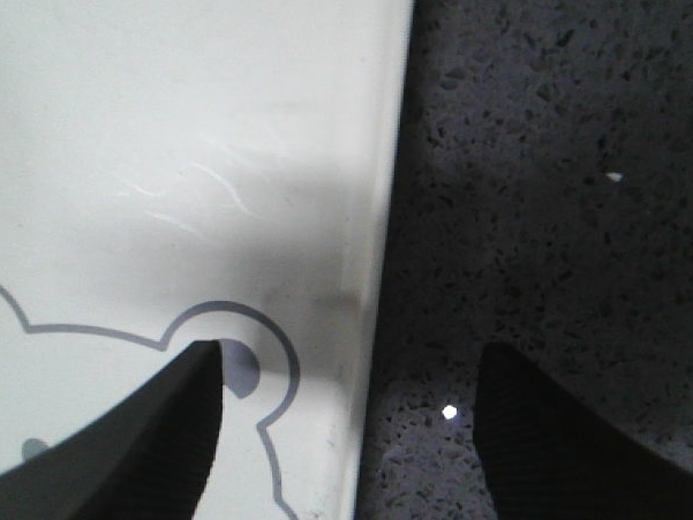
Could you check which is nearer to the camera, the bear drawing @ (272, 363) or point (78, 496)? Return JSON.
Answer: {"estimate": "point (78, 496)"}
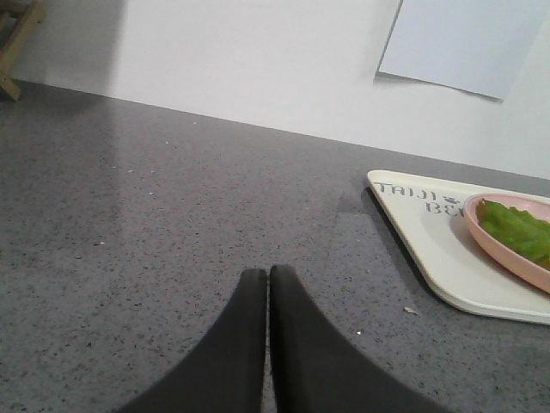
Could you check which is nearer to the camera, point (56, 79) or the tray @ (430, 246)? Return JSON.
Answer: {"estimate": "tray @ (430, 246)"}
